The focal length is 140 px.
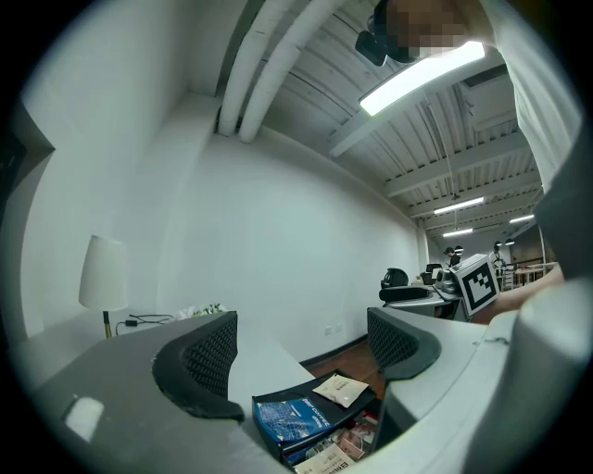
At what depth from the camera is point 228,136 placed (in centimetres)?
113.4

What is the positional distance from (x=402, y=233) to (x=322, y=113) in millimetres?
2971

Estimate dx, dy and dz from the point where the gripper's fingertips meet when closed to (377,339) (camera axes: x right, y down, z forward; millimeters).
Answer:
(41, 10, -41)

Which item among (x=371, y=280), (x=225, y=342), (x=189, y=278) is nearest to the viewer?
(x=225, y=342)

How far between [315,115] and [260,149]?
81.0 centimetres

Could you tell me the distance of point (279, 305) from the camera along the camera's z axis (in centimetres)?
117.5

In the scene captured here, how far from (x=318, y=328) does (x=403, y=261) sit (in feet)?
8.400

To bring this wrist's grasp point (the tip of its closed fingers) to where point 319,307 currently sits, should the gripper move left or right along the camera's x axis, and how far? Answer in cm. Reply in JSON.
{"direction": "right", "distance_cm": 21.4}

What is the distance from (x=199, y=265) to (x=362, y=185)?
2.436m

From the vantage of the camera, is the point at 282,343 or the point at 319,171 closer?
the point at 282,343

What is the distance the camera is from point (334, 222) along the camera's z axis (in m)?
1.664

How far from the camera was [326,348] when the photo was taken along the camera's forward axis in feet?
4.420

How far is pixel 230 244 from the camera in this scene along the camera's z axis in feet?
3.449

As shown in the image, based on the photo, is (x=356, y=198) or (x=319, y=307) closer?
(x=319, y=307)

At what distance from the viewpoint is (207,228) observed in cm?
97.6

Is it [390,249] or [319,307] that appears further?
[390,249]

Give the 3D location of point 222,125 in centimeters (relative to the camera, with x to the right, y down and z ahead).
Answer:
(-70.2, -105.1, 99.8)

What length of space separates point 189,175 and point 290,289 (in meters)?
1.279

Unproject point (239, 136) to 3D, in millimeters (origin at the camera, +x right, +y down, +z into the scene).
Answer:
(-600, -1039, 1182)

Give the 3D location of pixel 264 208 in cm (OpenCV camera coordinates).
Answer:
(-30.8, -26.8, 124.2)

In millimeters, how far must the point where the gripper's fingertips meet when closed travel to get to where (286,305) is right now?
1243

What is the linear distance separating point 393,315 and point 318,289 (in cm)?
144.1

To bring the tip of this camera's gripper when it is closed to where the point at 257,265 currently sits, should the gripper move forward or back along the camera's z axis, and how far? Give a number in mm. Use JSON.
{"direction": "forward", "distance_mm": 1028}

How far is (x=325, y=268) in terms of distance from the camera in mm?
1500

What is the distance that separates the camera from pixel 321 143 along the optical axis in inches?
64.67

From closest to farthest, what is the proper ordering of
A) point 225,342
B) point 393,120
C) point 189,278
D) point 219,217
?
point 225,342 < point 189,278 < point 219,217 < point 393,120

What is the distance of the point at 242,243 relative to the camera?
1101 millimetres
